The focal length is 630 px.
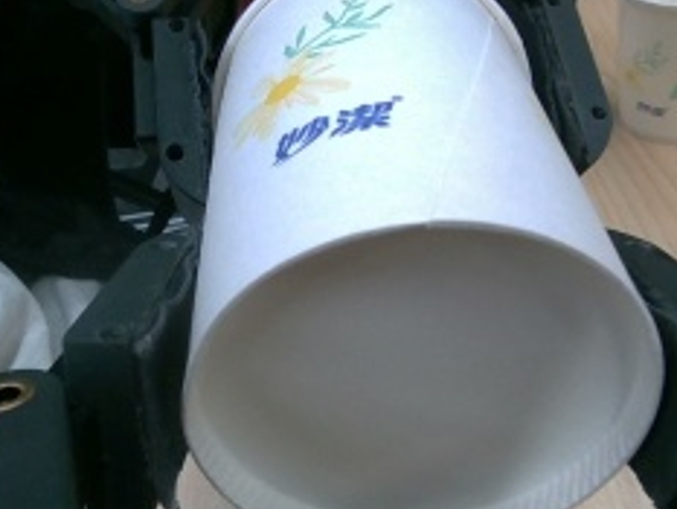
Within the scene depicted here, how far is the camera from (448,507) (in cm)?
8.0

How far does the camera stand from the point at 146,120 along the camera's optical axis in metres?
0.125

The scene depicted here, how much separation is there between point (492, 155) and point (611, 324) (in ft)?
0.072

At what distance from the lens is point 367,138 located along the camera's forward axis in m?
0.067

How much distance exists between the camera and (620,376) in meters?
0.070

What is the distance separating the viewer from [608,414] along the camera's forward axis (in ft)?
0.237

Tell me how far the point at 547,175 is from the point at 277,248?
1.20 inches

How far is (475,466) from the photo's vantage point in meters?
0.077

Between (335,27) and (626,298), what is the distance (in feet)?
0.163

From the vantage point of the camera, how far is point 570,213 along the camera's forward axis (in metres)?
0.065

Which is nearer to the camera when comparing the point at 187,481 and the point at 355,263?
the point at 355,263

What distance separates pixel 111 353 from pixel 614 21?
42.9 cm

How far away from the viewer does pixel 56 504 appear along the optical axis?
0.052m

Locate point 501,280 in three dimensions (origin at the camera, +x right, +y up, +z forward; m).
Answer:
(0.017, -0.003, 0.066)

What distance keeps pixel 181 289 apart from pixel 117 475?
22mm

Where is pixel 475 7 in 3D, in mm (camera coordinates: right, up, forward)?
(21, 38, 95)

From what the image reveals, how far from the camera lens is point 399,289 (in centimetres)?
6.6

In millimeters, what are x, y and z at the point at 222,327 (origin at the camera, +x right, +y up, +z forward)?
(-12, -8, 67)

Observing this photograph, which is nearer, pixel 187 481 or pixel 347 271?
pixel 347 271

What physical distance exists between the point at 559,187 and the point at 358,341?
2.7cm
